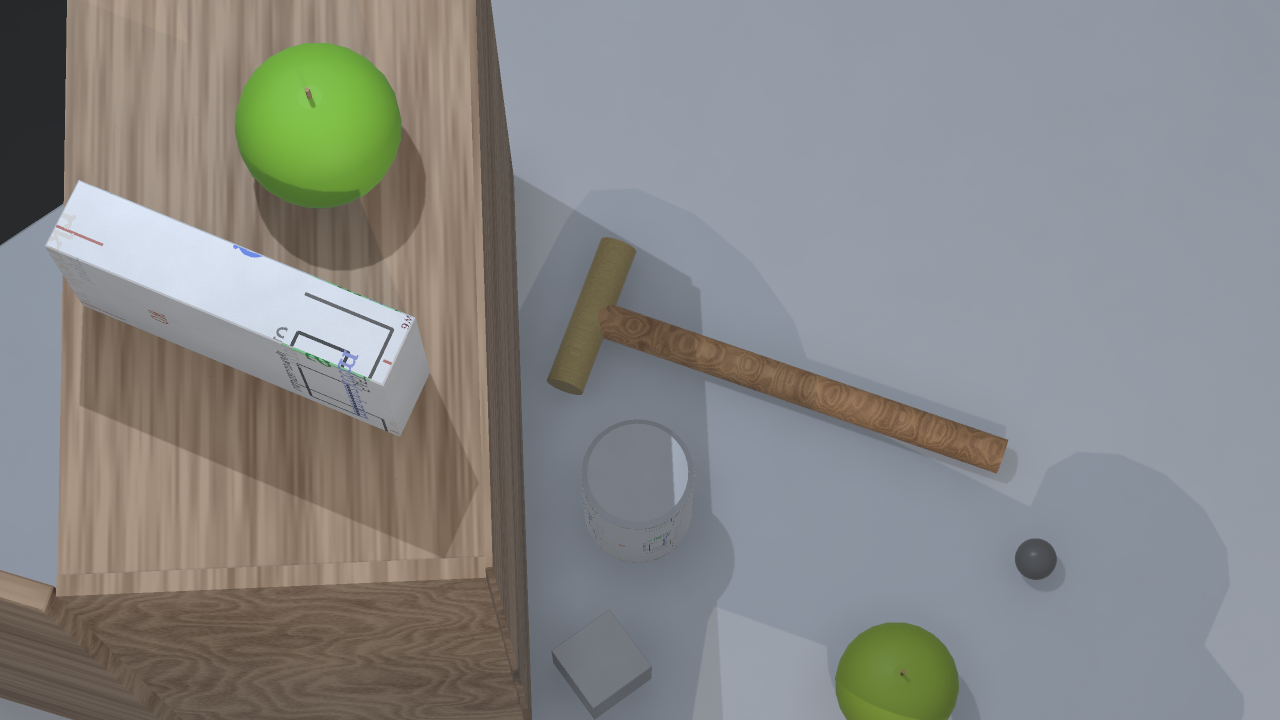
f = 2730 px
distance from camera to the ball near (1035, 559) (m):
1.8
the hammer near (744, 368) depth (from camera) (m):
1.9
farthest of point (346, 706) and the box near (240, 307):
point (346, 706)
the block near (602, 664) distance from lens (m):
1.8
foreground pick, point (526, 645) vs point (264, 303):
point (264, 303)
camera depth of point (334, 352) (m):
1.3
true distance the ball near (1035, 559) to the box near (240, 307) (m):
0.7
